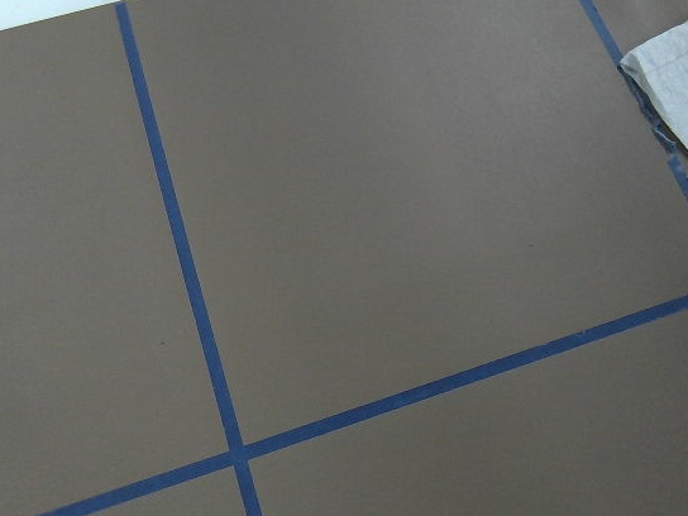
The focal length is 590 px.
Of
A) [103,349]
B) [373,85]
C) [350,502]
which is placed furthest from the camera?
[373,85]

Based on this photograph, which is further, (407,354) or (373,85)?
(373,85)

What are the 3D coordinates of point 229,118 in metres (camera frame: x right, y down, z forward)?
(-0.095, -0.116, 0.490)

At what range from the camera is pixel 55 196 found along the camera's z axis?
0.466 m

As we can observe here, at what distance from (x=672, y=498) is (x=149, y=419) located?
14.66 inches

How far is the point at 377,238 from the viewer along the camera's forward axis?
0.461 meters

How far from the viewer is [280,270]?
45.2 cm

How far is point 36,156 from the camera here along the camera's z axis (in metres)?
0.476

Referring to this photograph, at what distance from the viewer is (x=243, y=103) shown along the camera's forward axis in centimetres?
49.5

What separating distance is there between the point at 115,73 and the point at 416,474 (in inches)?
15.83

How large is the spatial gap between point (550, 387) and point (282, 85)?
32.4 cm

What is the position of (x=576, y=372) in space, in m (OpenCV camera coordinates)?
(0.172, 0.085, 0.432)

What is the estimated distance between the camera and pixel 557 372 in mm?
432

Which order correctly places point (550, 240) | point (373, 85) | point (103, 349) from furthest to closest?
1. point (373, 85)
2. point (550, 240)
3. point (103, 349)

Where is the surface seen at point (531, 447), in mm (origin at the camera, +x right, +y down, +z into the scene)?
(134, 135, 415)

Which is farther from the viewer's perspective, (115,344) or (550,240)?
(550,240)

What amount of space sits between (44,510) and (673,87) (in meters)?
0.591

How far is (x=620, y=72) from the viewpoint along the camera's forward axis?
1.682ft

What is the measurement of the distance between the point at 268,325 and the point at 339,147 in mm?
158

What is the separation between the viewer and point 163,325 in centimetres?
43.7

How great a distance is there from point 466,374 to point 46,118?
0.393 m

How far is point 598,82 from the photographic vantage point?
50.9cm

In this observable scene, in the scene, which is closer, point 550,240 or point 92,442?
point 92,442
